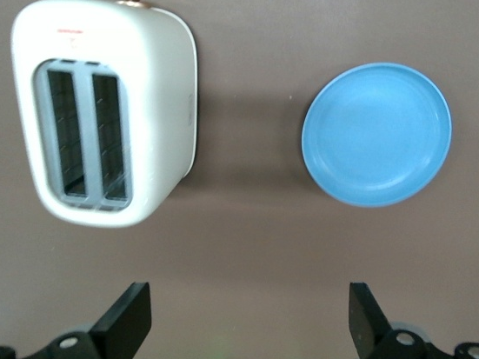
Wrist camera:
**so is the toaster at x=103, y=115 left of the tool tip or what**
Yes.

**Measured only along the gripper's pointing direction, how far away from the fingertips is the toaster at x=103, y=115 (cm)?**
17.0 cm.

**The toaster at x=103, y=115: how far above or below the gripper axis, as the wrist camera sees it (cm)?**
Up: 9.3 cm.

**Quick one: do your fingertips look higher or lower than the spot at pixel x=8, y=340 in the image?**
Higher.

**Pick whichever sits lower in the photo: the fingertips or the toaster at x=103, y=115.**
The fingertips.

